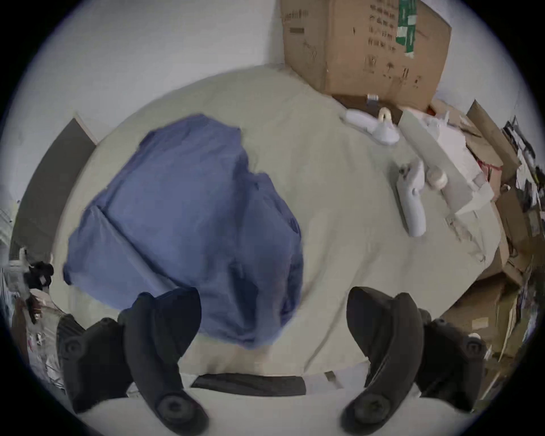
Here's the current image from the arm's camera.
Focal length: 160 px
depth to point (406, 275):
0.167 meters
depth of point (165, 168):
0.279 meters
nearer to lens (point (381, 155) / point (410, 270)):
point (410, 270)
depth to point (314, 352):
0.144 meters
